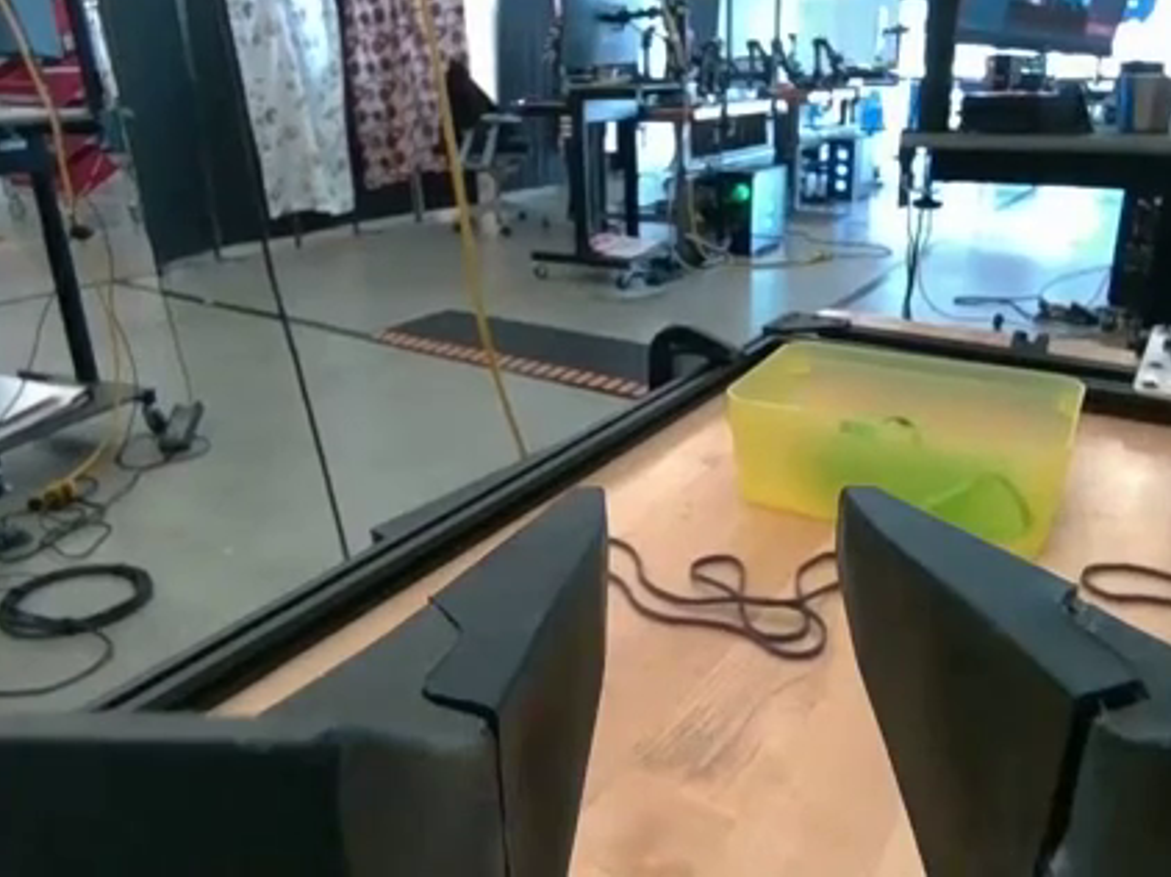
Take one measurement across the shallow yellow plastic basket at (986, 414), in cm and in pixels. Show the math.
Real size ≈ 17.6 cm
Opposite edges: (731, 405), (1066, 471)
Size in pixels = √((1066 - 731)² + (471 - 405)²) = 341 px
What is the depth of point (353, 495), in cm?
239.4
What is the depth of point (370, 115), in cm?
530.1
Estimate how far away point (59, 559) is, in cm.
211.2
